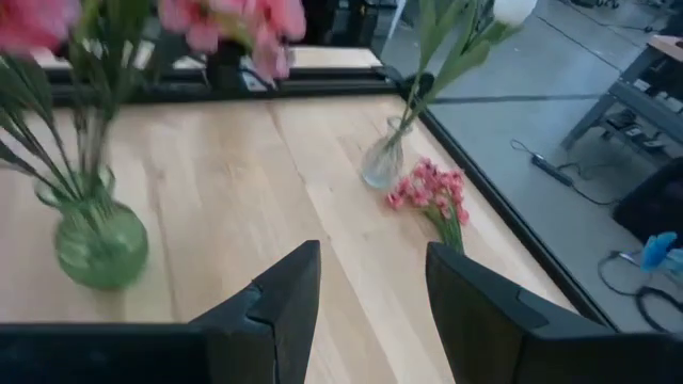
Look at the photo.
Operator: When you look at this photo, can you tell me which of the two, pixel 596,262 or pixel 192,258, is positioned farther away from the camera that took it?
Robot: Looks like pixel 596,262.
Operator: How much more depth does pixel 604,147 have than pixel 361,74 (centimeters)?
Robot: My estimate is 197 cm.
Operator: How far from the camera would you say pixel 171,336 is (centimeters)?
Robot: Maybe 3 cm.
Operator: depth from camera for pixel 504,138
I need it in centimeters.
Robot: The depth is 244 cm.
